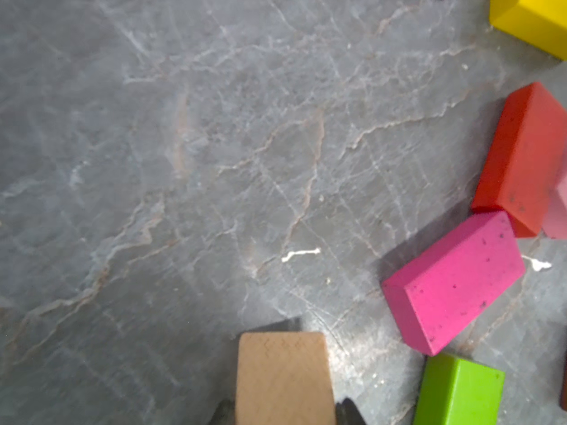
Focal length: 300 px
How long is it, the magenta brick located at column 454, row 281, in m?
Probably 0.063 m.
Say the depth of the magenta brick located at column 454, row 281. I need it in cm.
Its depth is about 11.7 cm.
